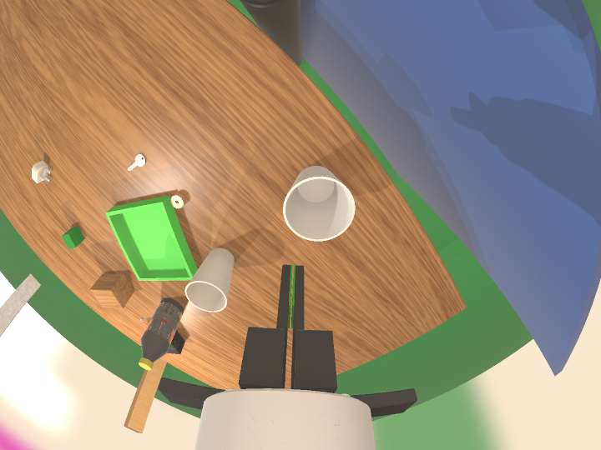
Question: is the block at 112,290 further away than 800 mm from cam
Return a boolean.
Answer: false

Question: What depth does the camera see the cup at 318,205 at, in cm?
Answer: 39.3

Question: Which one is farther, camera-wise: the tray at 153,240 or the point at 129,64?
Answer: tray at 153,240

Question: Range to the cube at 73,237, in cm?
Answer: 41.1

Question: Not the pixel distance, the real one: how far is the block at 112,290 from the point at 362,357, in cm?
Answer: 67.5

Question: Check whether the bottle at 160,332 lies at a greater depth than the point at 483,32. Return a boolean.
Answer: true

